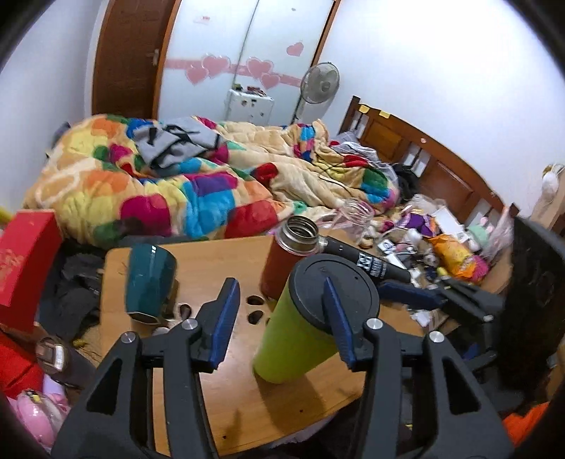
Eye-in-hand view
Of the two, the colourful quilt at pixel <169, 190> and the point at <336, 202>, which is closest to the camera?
The colourful quilt at pixel <169, 190>

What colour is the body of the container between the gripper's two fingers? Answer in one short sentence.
The container's body is light green.

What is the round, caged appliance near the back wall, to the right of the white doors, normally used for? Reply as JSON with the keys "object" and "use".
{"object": "fan", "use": "blowing air to cool a room"}

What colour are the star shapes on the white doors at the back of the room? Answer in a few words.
They're hearts, not stars, and they're pink.

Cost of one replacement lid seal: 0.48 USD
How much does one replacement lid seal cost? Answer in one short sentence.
One replacement lid seal costs 0.48 USD.

